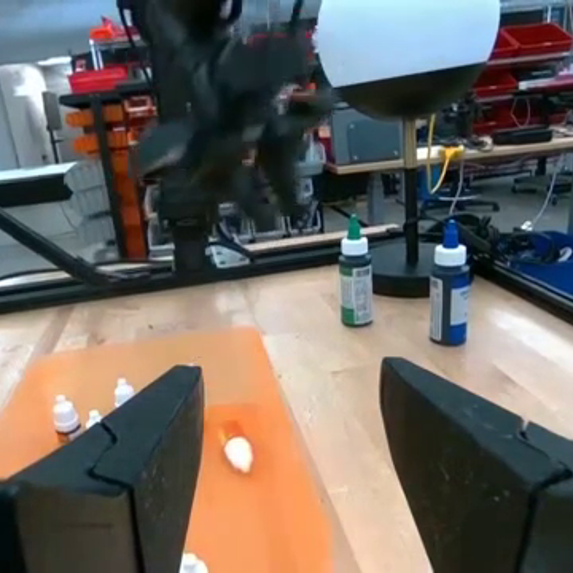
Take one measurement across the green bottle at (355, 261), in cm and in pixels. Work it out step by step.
True size ≈ 12.1 cm
Endpoints: (354, 215), (357, 326)
Apparent size = √((357 - 354)² + (326 - 215)²) = 111 px
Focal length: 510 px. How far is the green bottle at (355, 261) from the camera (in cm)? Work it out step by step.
Depth = focal length · true size / apparent size = 510 · 12.1 / 111 = 55.6 cm
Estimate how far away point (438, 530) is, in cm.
8.1
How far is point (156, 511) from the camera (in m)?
0.067
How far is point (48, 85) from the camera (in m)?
4.524
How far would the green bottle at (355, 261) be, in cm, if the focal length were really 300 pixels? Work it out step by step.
Depth = focal length · true size / apparent size = 300 · 12.1 / 111 = 32.7 cm
